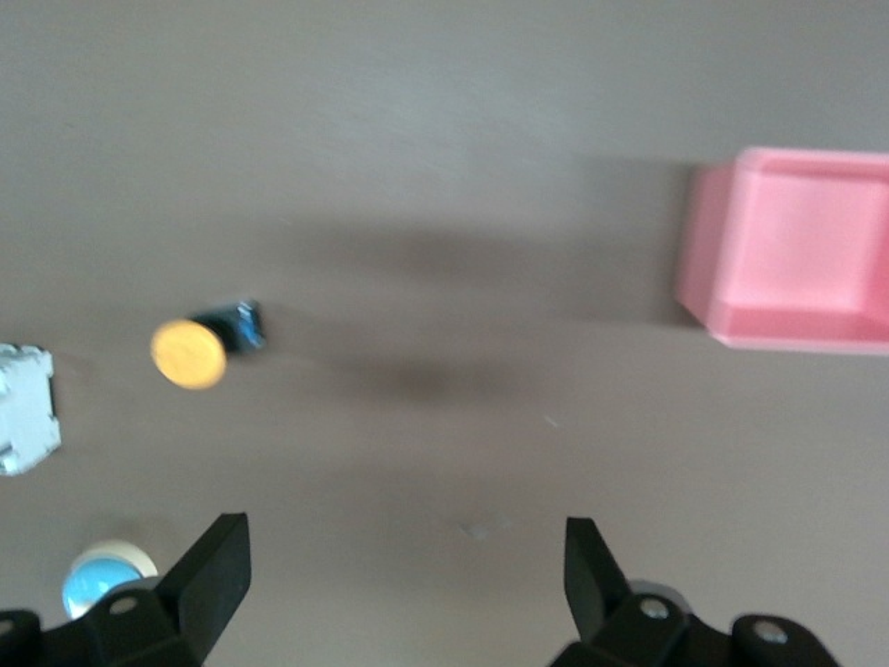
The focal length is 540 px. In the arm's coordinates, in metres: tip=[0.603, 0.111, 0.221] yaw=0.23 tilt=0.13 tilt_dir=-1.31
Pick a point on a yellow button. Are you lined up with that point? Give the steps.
Yellow button: pixel (186, 350)
Going straight down, the gripper lands at: (428, 341)
Offset right in the picture ≈ -0.134 m
Offset up in the picture ≈ 0.017 m
Picture right, in the arm's axes = (cos(yaw), sin(yaw)) = (cos(0.23), sin(0.23)) = (0.974, 0.228)
Picture up, in the arm's axes = (-sin(yaw), cos(yaw)) = (-0.228, 0.974)
Move = offset right × picture right + offset up × picture up = -0.134 × (0.974, 0.228) + 0.017 × (-0.228, 0.974) = (-0.134, -0.014) m
Goal = tip + move = (0.603, 0.111) + (-0.134, -0.014) = (0.469, 0.097) m
Length of the move = √((-0.134)² + (-0.014)²) = 0.135 m
Lined up (within 0.02 m)? 0.135 ≥ 0.02, so no
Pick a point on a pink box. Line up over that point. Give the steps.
Pink box: pixel (785, 249)
Going straight down, the gripper lands at: (428, 341)
Offset right in the picture ≈ 0.249 m
Offset up in the picture ≈ 0.063 m
Picture right, in the arm's axes = (cos(yaw), sin(yaw)) = (cos(0.23), sin(0.23)) = (0.974, 0.228)
Picture up, in the arm's axes = (-sin(yaw), cos(yaw)) = (-0.228, 0.974)
Move = offset right × picture right + offset up × picture up = 0.249 × (0.974, 0.228) + 0.063 × (-0.228, 0.974) = (0.228, 0.118) m
Goal = tip + move = (0.603, 0.111) + (0.228, 0.118) = (0.831, 0.229) m
Length of the move = √(0.228² + 0.118²) = 0.257 m
Lined up already (within 0.02 m)? 0.257 ≥ 0.02, so no
